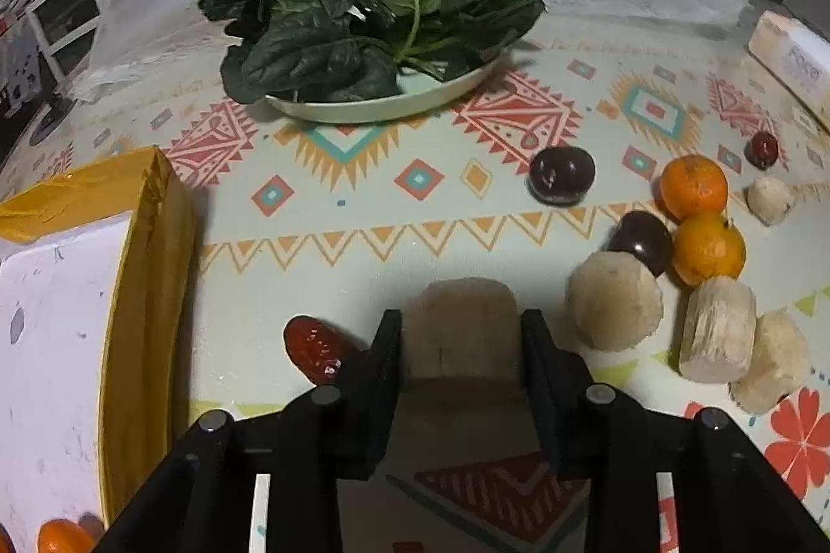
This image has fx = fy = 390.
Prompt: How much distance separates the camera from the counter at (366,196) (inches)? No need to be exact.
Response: around 7 inches

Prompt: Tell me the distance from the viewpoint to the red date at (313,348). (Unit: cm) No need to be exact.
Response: around 11 centimeters

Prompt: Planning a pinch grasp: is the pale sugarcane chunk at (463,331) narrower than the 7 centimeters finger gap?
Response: yes

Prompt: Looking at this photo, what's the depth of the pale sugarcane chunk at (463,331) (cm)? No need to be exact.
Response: around 10 centimeters

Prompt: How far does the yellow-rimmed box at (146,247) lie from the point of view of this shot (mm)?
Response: around 106 millimeters

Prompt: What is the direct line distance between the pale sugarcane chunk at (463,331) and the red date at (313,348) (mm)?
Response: around 49 millimeters

